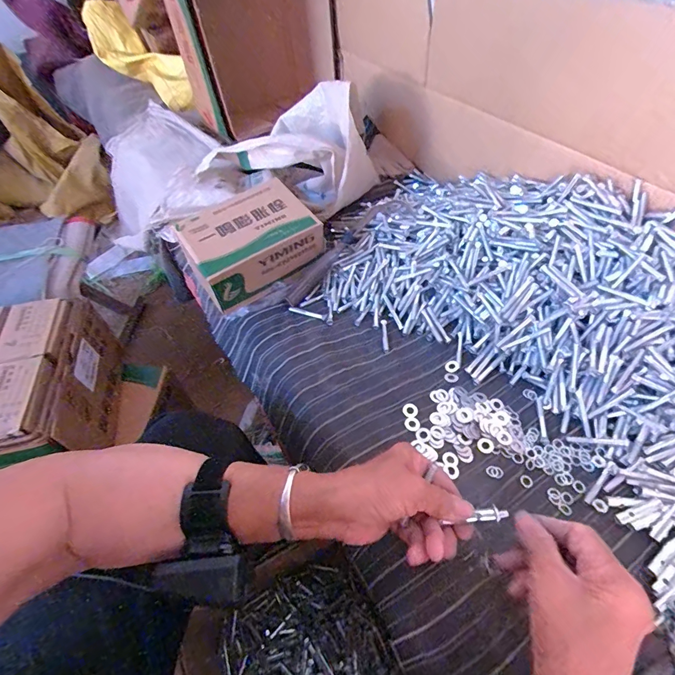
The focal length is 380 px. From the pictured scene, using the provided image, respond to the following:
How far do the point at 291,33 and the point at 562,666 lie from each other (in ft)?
4.387

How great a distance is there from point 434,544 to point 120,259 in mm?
1294

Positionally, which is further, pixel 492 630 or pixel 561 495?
pixel 492 630

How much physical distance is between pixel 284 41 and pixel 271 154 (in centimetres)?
61.8

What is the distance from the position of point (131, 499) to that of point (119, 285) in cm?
111.6

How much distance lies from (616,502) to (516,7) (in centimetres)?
63.5

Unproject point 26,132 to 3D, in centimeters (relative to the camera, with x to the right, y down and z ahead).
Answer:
(-99.8, -65.7, 123.0)

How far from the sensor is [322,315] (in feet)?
1.778

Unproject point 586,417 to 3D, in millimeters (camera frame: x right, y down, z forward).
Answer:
(283, 91, 436)

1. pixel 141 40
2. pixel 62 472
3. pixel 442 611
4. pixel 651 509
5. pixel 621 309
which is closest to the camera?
pixel 62 472

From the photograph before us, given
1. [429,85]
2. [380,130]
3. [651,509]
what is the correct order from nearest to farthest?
[651,509]
[429,85]
[380,130]

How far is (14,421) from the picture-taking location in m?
0.532

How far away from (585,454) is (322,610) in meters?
0.506

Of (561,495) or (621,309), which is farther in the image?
(621,309)

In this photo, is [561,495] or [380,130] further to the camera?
[380,130]

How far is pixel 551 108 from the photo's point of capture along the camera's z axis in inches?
22.01

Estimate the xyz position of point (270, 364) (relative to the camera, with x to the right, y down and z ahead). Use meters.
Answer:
(-0.088, 0.035, 0.499)

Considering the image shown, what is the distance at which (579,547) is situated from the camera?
27.7 cm

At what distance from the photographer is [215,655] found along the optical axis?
623 mm

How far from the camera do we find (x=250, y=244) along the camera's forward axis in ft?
1.734

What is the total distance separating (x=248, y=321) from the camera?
0.557m

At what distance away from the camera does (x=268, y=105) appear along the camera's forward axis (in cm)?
104.8

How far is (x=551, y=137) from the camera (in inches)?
22.65
